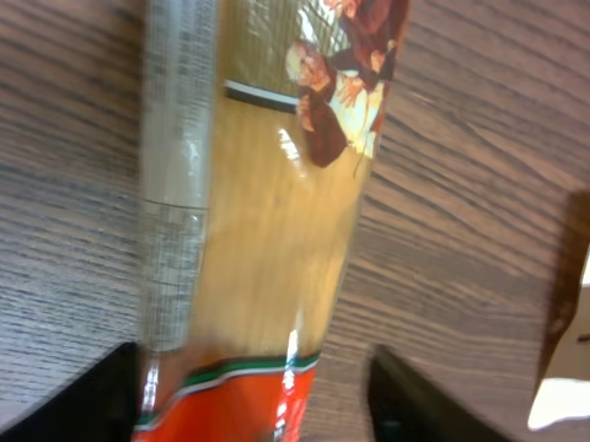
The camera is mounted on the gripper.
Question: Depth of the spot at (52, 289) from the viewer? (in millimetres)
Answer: About 133 millimetres

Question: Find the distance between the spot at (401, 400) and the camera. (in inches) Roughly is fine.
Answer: About 3 inches

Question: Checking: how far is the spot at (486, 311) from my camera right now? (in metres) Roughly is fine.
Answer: About 0.22 metres

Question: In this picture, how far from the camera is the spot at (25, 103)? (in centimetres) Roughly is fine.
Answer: About 11 centimetres

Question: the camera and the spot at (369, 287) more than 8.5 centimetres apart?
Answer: Yes

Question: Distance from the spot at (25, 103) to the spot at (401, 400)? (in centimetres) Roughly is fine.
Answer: About 13 centimetres

